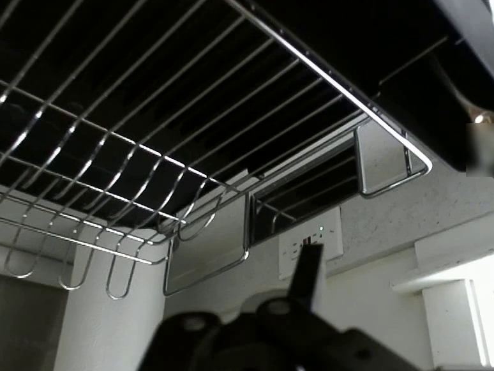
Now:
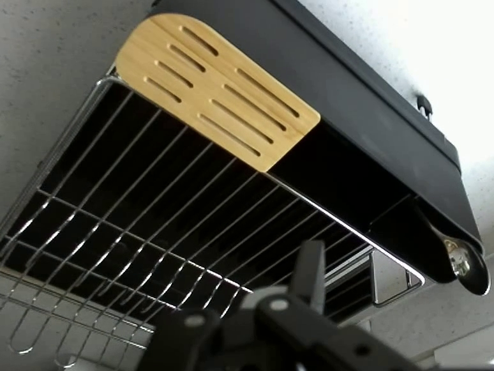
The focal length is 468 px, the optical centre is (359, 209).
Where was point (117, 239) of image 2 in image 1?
[2, 98]
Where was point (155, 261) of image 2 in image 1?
[65, 131]
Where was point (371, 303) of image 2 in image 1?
[358, 192]
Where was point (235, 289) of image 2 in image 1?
[179, 170]
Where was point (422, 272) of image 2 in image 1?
[437, 156]
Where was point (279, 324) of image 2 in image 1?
on the gripper
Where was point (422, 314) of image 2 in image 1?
[401, 201]
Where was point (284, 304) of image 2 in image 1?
on the gripper
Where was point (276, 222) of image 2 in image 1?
[231, 82]
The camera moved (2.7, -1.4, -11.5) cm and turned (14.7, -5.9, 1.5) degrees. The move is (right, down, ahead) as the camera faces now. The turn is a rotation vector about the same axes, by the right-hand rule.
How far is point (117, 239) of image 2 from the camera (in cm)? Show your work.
Same point in image 1: (2, 98)
Lens distortion: small
With the camera's turn undone = (2, 98) rotated by (-14.7, 5.9, -1.5) degrees = (79, 231)
Disparity in x = 79 − 117 = -38 px
Pixels from centre = 79 − 359 = -280 px
Depth = (focal length × move right − pixels from centre × move ahead) / disparity = (468 × 2.7 − (-280) × (-11.5)) / (-38) = (1263.6 − 3220) / (-38) = -1956.4 / (-38) = 51.5 cm
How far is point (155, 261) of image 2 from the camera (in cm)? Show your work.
Same point in image 1: (65, 131)
Lens distortion: small
With the camera's turn undone = (65, 131) rotated by (-14.7, 5.9, -1.5) degrees = (130, 260)
Disparity in x = 130 − 155 = -25 px
Pixels from centre = 130 − 359 = -229 px
Depth = (focal length × move right − pixels from centre × move ahead) / disparity = (468 × 2.7 − (-229) × (-11.5)) / (-25) = (1263.6 − 2633.5) / (-25) = -1369.9 / (-25) = 54.8 cm
